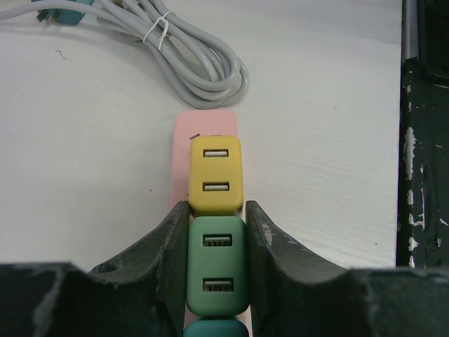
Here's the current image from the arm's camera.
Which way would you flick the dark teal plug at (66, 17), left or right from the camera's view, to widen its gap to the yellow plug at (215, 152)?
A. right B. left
B
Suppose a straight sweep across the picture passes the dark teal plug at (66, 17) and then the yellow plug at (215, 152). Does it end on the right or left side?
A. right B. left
A
